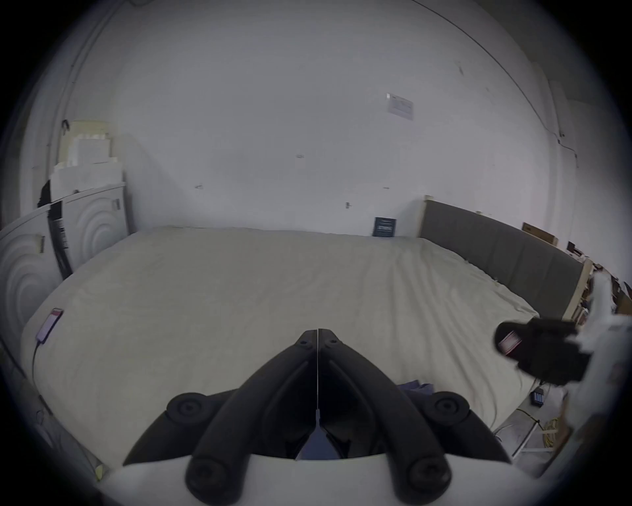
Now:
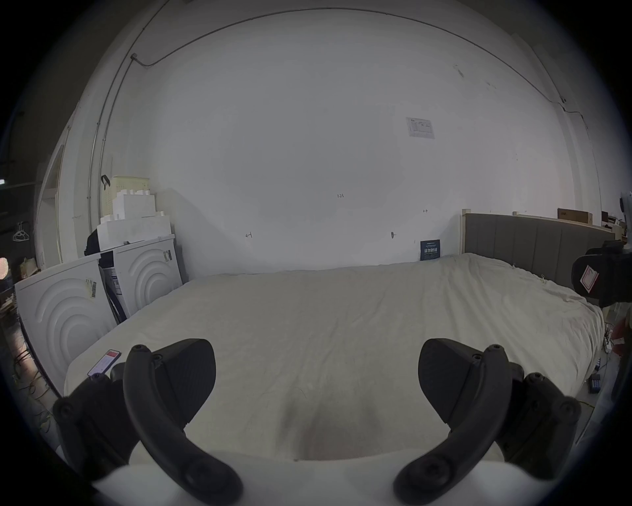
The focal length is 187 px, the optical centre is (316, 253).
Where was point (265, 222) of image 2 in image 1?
[217, 174]
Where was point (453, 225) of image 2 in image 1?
[413, 208]
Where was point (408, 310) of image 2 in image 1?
[347, 283]
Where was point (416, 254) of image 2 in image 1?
[369, 229]
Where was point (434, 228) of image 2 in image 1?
[392, 207]
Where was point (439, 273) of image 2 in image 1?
[389, 252]
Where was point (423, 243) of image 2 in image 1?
[378, 220]
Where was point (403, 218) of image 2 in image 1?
[361, 191]
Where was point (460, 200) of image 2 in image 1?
[424, 187]
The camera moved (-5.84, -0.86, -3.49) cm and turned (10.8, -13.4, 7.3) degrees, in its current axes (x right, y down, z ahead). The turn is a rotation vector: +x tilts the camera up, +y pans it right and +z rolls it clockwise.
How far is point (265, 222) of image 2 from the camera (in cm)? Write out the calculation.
Match in image 1: (217, 174)
Lens distortion: too large to triangulate
Depth ~ 122.4 cm
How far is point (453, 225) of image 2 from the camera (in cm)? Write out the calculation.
Match in image 1: (413, 208)
Lens distortion: too large to triangulate
Depth ~ 117.8 cm
